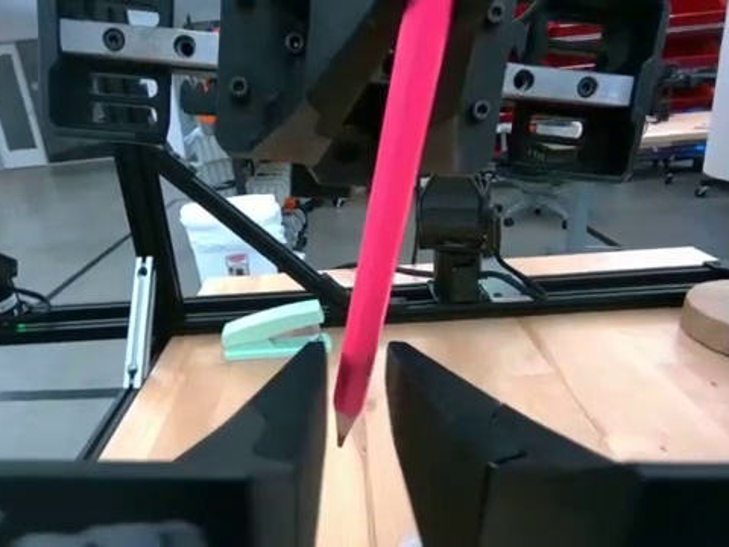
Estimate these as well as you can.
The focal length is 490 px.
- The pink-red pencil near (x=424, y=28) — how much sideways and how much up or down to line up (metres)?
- right 0.007 meters, up 0.065 meters
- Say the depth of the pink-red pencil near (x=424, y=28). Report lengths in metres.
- 0.075 meters
